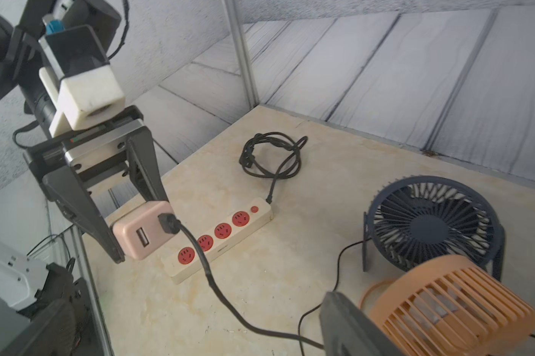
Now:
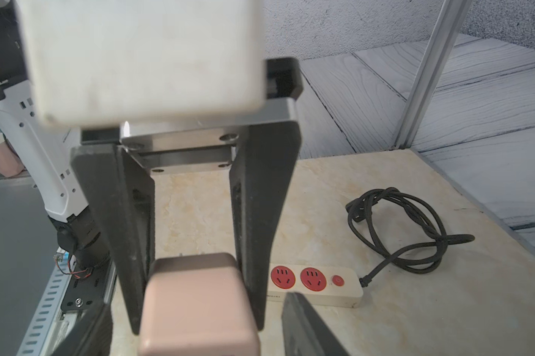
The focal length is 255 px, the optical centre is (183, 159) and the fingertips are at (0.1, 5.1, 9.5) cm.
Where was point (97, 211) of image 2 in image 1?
[74, 206]
